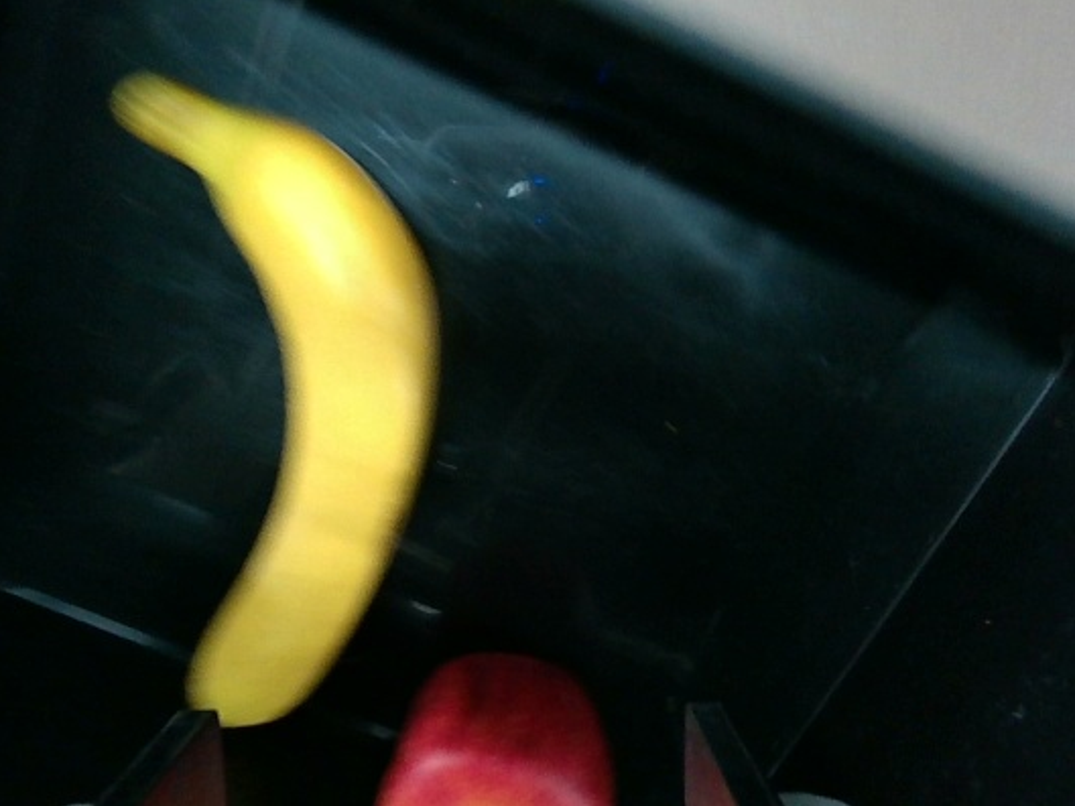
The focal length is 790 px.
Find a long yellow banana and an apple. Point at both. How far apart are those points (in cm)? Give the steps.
Long yellow banana: pixel (336, 264), depth ≈ 19.2 cm
Apple: pixel (494, 802), depth ≈ 21.1 cm
Gap across the image ≈ 14.6 cm
Depth gap = 21.1 - 19.2 = 1.9 cm
Total distance = √(gap across the image² + depth gap²) = √(14.6² + 1.9²) = 14.7 cm
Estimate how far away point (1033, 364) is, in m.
0.22
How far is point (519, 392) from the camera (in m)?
0.23
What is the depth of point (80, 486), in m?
0.25
